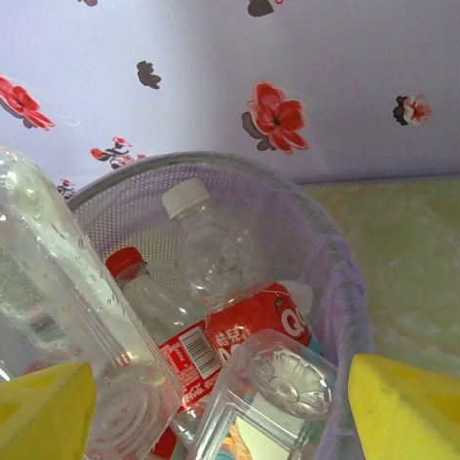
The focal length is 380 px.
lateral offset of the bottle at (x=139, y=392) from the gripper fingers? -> 3.9 cm to the left
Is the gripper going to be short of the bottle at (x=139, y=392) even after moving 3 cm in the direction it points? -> Yes
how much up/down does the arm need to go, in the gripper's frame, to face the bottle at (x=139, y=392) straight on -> 8.0 cm down
